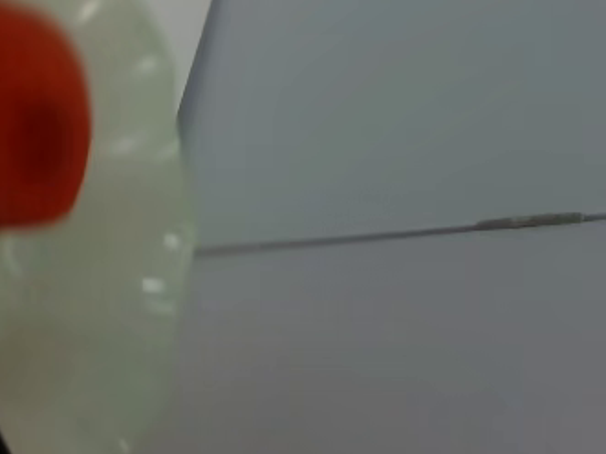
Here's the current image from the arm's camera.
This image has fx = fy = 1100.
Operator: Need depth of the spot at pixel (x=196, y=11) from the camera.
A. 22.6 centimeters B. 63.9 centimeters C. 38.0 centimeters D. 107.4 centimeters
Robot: B
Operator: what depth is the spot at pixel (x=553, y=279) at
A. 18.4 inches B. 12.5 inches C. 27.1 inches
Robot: A
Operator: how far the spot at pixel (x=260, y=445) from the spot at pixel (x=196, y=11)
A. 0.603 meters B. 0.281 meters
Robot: B
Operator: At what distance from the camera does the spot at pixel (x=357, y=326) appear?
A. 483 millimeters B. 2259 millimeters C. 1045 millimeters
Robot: A
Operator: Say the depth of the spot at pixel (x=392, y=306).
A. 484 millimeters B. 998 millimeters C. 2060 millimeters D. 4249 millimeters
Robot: A
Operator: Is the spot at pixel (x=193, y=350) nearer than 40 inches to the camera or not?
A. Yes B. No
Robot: A
